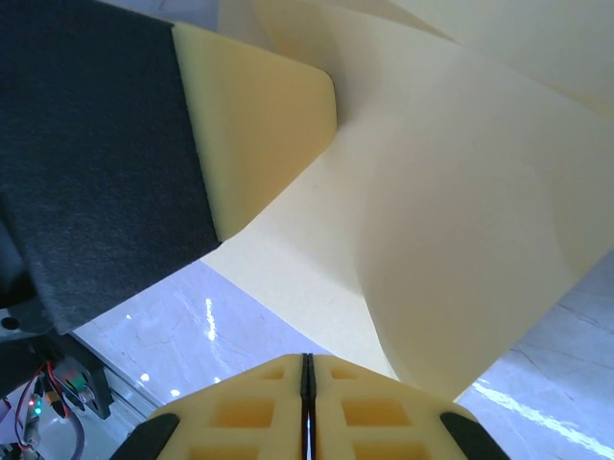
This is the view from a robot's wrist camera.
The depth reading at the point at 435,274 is 9.3 centimetres.
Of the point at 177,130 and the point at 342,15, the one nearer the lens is the point at 177,130.
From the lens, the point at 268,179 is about 7.0 centimetres away.
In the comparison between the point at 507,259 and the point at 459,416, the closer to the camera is the point at 459,416.
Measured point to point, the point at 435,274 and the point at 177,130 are 6.8 centimetres apart.
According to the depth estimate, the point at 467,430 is 5.7 centimetres from the camera.
